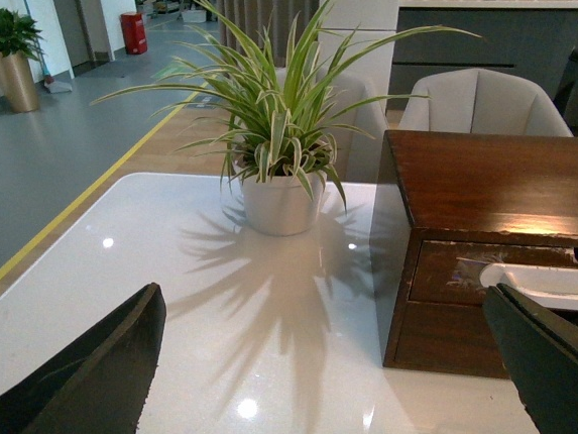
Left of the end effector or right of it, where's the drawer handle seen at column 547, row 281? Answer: Right
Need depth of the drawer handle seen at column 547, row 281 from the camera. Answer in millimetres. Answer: 377 millimeters
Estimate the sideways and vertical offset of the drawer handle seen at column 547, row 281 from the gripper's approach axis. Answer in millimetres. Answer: 240 millimeters to the right; 174 millimeters down
